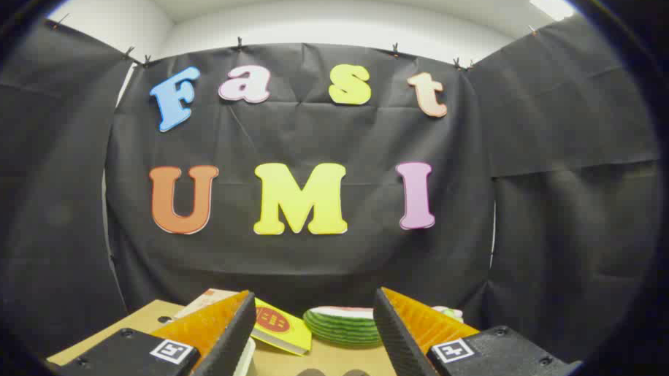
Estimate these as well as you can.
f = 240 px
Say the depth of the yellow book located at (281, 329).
0.563 m

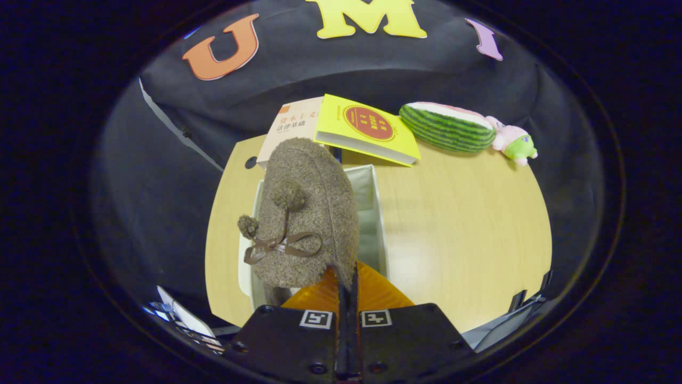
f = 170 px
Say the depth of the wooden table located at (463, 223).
0.351 m

